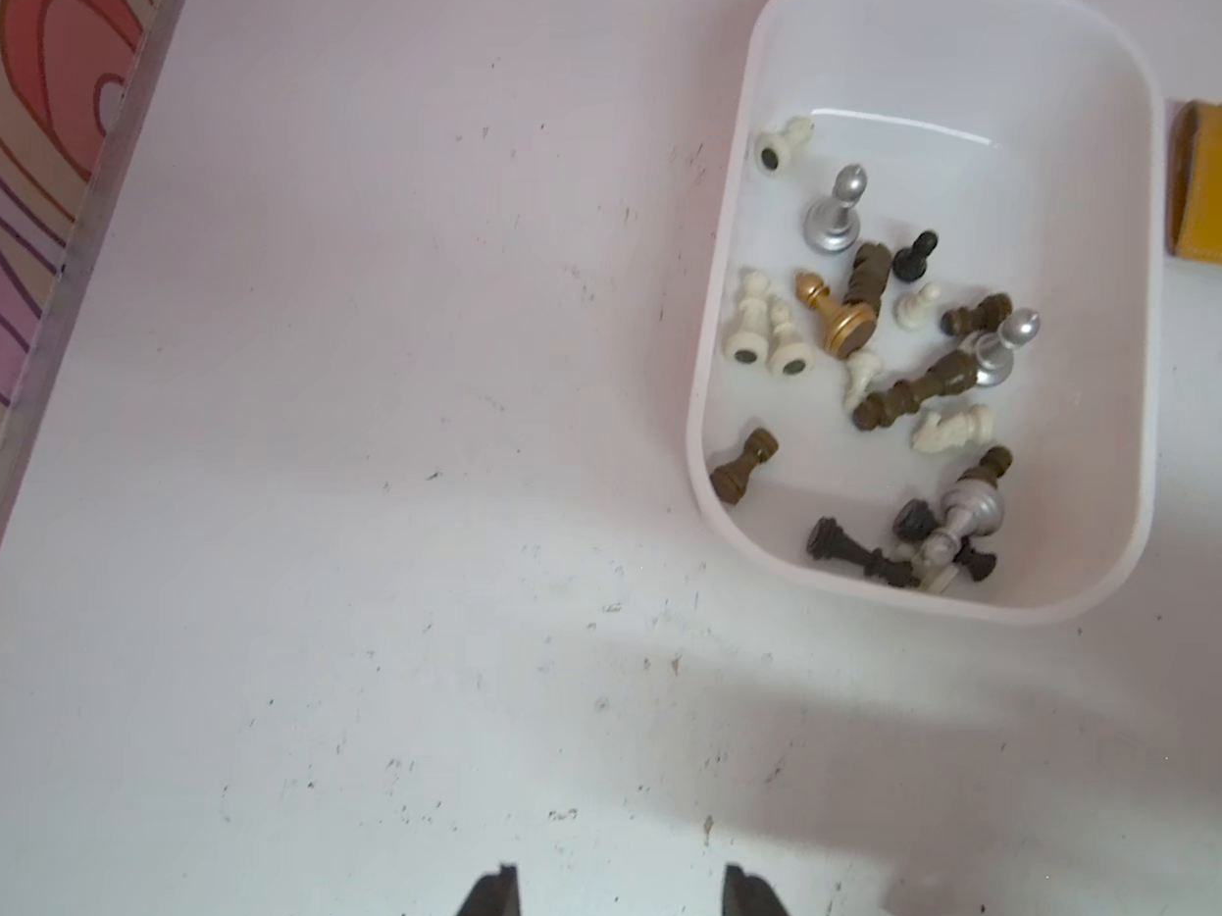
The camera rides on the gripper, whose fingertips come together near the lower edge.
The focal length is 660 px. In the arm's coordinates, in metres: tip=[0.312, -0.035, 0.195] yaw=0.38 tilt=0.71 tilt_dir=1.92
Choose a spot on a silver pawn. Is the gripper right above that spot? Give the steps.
Silver pawn: at (831, 226)
Spot straight below the gripper: (604, 781)
Gap right in the image ≈ 0.106 m
Gap up in the image ≈ 0.230 m
Image right, in the arm's axes = (cos(yaw), sin(yaw)) = (cos(0.38), sin(0.38)) = (0.929, 0.371)
Image up, in the arm's axes = (-sin(yaw), cos(yaw)) = (-0.371, 0.929)
Move = gap right * image right + gap up * image up = 0.106 * (0.929, 0.371) + 0.230 * (-0.371, 0.929) = (0.013, 0.253) m
Goal = tip + move = (0.312, -0.035) + (0.013, 0.253) = (0.325, 0.218) m
Distance to move = sqrt(0.013^2 + 0.253^2) = 0.253 m
Lined up (within 0.02 m)? 0.253 >= 0.02, so no
